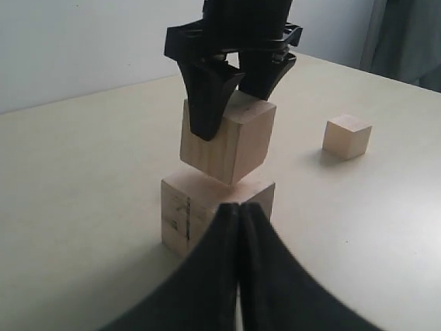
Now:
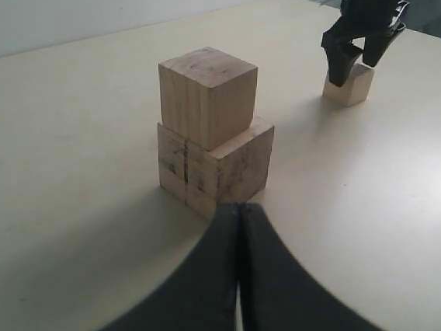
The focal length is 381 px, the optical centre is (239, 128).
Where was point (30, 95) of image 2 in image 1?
[38, 150]
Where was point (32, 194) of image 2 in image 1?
[36, 252]
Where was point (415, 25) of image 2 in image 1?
[411, 77]
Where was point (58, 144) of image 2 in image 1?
[63, 199]
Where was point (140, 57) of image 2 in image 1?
[146, 111]
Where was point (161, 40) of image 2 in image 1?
[166, 95]
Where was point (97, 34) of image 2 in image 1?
[105, 90]
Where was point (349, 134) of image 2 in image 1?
[349, 188]
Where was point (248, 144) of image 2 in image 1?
[249, 202]
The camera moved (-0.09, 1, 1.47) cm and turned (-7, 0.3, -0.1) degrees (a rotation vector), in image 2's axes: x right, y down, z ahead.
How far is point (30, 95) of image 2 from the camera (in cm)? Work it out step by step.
Match in image 1: (38, 150)
Lens distortion: small
Corrected for the turn = (38, 150) rotated by (7, -0.3, 0.1) degrees = (35, 103)
Shift in y = 103 - 95 = 8 px, too small to triangulate
Depth by eye ≈ 53.6 cm
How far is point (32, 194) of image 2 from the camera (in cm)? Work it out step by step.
Match in image 1: (36, 252)
Lens distortion: small
Corrected for the turn = (36, 252) rotated by (7, -0.3, 0.1) degrees = (40, 202)
Shift in x = 40 - 32 = 8 px, too small to triangulate
Depth by eye ≈ 37.9 cm
